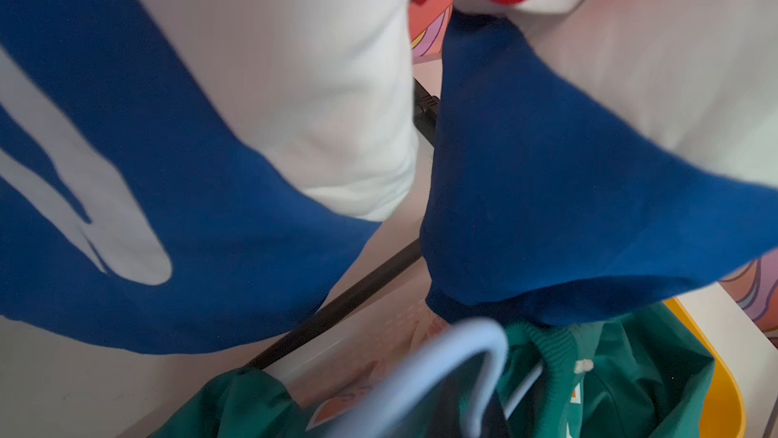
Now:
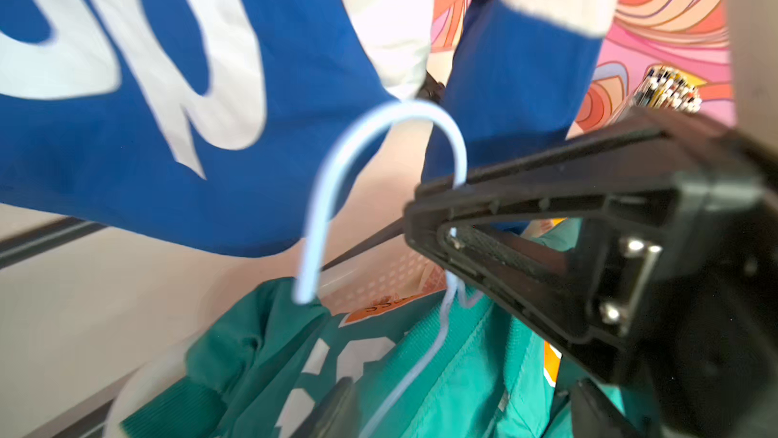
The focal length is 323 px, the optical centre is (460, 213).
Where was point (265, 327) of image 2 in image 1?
out of view
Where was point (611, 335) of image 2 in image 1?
moved
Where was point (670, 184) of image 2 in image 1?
moved
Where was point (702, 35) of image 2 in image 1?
hidden
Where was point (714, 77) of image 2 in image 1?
hidden
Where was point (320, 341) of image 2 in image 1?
out of view
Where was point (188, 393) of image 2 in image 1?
out of view
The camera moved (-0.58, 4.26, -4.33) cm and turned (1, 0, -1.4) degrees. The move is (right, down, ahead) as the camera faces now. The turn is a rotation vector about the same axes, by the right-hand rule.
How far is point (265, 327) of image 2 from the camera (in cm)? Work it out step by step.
Same point in image 1: out of view, so can't triangulate
Estimated depth ≈ 21.2 cm
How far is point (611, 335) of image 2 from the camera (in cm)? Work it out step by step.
Same point in image 1: it moved, so can't triangulate
Estimated depth ≈ 9.5 cm
